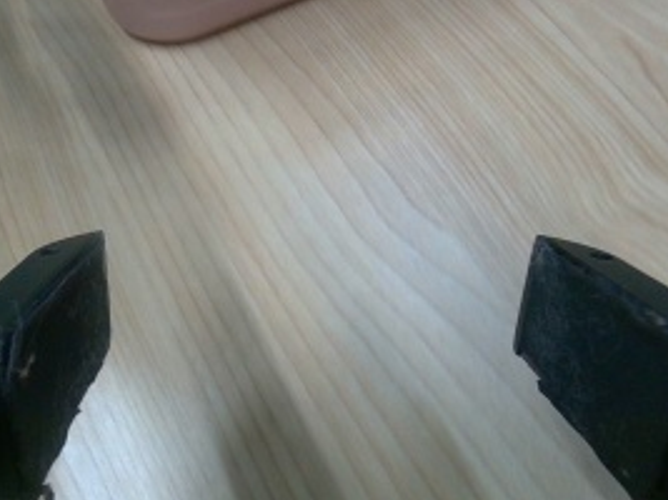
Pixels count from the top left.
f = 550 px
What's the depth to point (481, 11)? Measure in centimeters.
20.4cm
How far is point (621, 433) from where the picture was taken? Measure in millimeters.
79mm
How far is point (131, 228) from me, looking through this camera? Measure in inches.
6.2in
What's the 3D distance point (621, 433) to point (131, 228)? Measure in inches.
5.1in
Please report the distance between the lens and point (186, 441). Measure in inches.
5.1in
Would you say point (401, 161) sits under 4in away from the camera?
no
